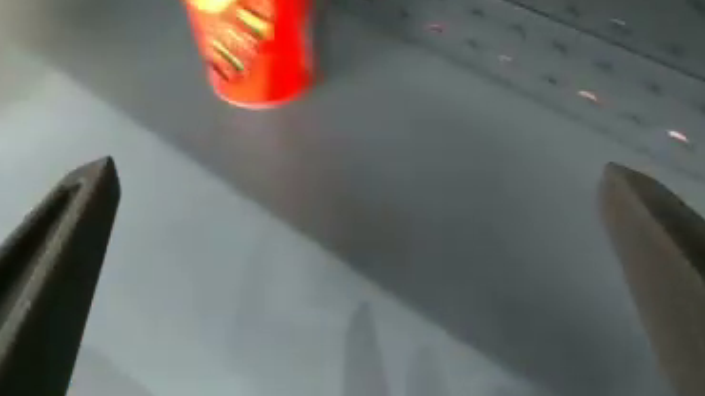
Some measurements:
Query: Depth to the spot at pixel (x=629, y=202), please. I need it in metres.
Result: 0.113 m.
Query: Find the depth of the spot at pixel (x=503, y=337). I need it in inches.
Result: 11.8 in.
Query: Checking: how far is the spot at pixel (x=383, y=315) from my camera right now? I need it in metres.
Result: 0.308 m.
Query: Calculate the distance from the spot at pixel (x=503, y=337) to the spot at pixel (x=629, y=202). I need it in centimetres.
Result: 20.0 cm.
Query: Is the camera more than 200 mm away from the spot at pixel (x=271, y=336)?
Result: Yes.
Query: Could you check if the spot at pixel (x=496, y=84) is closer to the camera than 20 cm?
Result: No.
